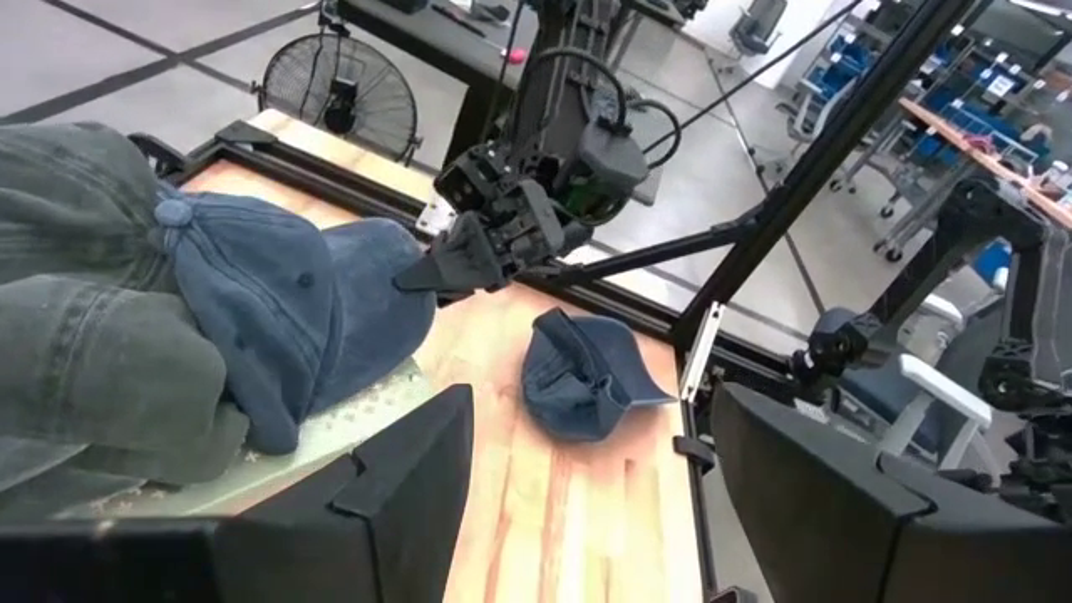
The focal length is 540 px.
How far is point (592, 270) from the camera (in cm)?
83.3
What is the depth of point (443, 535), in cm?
8.5
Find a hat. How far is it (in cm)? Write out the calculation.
Location: (587, 379)
Opposite edges: (544, 315), (614, 425)
Span in the image = √((614 − 544)² + (425 − 315)²) = 130 px
Real span ≈ 16.8 cm
Depth = focal length × real span ÷ span in the image = 540 × 16.8 ÷ 130 = 69.8 cm
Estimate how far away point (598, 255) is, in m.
0.976
